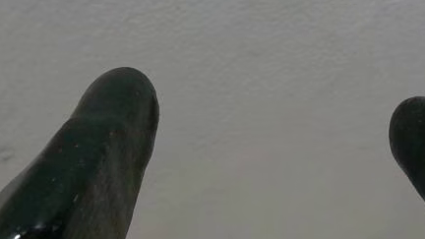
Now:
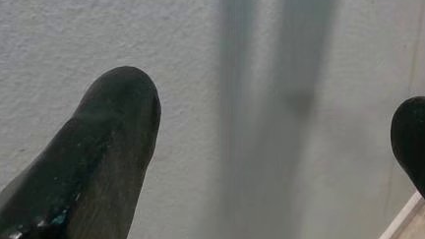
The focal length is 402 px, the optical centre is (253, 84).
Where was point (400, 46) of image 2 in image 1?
out of view
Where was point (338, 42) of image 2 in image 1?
out of view
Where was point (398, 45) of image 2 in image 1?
out of view
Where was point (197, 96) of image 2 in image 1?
[291, 16]
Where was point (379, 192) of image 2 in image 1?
out of view
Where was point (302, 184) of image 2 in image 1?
[369, 140]
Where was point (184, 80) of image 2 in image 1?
out of view
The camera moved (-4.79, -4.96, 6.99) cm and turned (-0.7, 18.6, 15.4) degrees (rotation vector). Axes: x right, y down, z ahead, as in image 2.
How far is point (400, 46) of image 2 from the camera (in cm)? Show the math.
Match in image 1: out of view, so can't triangulate
Depth ≈ 35.7 cm
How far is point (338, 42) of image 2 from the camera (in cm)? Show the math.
Match in image 1: out of view, so can't triangulate
Depth ≈ 27.2 cm
